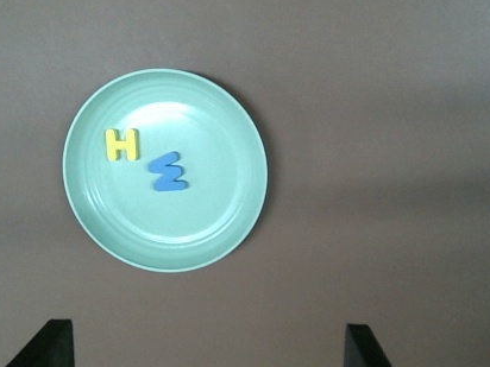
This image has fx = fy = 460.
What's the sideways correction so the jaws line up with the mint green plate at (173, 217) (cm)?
5.8 cm to the left

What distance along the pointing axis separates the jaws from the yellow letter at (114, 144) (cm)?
approximately 29.8 cm

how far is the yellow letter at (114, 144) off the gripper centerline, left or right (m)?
0.113 m to the left

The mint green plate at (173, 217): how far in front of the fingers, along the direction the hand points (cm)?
approximately 30.7 cm

